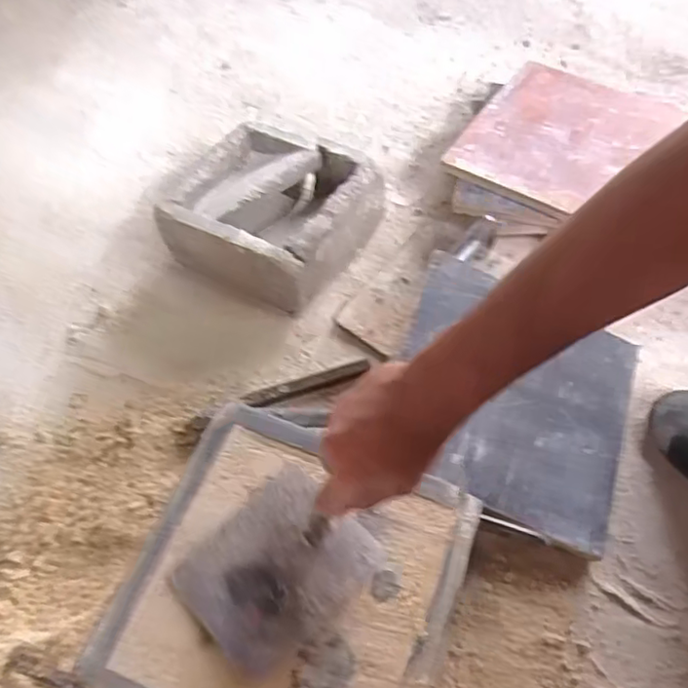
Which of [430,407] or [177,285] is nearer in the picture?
[430,407]

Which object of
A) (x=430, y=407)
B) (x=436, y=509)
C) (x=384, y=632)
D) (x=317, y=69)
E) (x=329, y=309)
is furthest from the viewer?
(x=317, y=69)

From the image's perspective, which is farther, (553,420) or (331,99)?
(331,99)

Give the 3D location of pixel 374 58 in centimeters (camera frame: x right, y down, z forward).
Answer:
(4.9, -45.7, 100.1)

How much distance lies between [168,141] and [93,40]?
0.940ft

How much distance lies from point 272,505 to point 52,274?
1.582 feet

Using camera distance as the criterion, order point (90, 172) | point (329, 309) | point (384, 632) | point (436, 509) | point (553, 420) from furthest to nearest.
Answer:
point (90, 172)
point (329, 309)
point (553, 420)
point (436, 509)
point (384, 632)

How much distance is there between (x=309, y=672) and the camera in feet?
1.450

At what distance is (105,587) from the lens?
0.566 metres

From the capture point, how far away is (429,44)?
1.014 meters

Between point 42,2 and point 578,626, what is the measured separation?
125.1 cm

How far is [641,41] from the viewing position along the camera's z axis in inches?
39.63

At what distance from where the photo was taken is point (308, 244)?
688 millimetres

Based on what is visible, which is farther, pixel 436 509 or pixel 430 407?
pixel 436 509

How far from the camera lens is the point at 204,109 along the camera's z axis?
0.932 m

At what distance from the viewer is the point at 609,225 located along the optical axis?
1.118ft

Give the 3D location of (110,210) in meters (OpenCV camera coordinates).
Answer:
(-0.316, -0.181, 0.844)

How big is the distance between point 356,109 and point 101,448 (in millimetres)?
600

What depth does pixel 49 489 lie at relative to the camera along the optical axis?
0.638 m

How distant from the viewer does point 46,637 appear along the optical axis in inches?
20.38

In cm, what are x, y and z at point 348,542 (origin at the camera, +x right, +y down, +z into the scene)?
(0.3, 15.4, 48.6)

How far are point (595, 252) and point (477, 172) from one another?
45.2cm

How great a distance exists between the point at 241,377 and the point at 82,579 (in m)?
0.254
